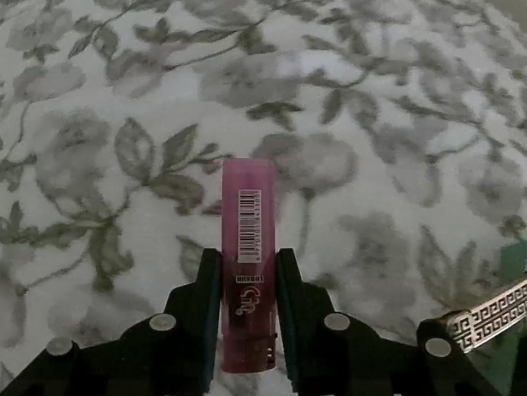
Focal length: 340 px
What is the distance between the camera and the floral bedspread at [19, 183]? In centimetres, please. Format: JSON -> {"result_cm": 19.7}
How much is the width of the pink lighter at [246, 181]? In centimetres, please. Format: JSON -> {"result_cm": 1.8}
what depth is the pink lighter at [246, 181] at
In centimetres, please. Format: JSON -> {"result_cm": 12.2}
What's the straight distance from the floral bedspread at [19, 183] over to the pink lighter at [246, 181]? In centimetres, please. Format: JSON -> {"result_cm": 17.4}
